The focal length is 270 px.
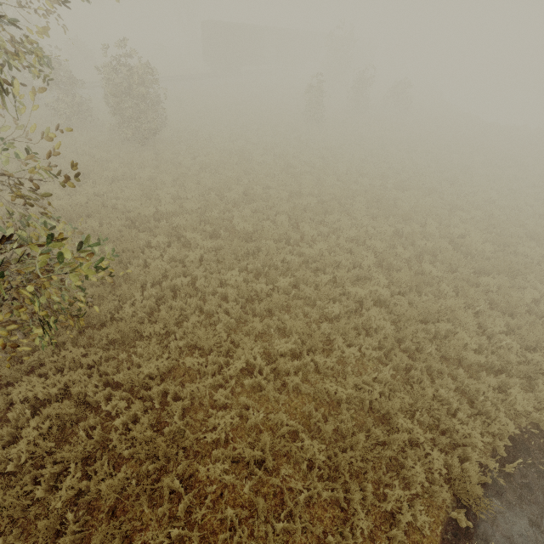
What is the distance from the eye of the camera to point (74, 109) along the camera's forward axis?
15172 mm

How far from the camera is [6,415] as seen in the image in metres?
5.34

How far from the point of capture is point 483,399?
256 inches

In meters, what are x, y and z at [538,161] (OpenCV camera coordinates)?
(20.19, -8.40, 20.61)

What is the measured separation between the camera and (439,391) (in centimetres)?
629

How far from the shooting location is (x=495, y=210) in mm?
12844

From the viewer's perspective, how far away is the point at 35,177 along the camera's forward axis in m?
11.5

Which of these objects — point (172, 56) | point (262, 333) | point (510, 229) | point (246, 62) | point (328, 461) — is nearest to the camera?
point (328, 461)

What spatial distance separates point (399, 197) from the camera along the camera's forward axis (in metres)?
13.7

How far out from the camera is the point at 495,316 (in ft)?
27.5

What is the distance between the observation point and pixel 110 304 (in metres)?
6.96

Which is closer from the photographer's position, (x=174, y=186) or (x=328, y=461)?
(x=328, y=461)

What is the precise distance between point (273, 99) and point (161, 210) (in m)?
23.8

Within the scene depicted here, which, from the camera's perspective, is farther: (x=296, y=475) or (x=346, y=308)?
(x=346, y=308)

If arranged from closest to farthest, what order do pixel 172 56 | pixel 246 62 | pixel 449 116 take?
pixel 449 116 → pixel 246 62 → pixel 172 56

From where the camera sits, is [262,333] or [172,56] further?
[172,56]

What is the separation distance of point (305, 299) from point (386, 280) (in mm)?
2608
